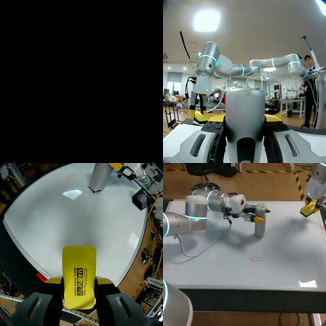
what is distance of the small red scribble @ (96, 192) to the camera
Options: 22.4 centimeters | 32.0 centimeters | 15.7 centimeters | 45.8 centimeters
22.4 centimeters
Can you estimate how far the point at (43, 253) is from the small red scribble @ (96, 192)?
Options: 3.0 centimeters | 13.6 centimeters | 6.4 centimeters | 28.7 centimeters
28.7 centimeters
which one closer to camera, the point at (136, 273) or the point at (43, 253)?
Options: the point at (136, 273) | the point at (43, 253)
the point at (43, 253)
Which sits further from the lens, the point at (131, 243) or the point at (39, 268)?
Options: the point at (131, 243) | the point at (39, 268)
the point at (131, 243)
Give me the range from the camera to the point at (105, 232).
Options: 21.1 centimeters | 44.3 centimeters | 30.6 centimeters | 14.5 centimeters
21.1 centimeters
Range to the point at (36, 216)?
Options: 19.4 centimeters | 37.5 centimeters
19.4 centimeters
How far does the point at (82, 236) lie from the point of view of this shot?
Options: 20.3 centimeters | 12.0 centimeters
20.3 centimeters
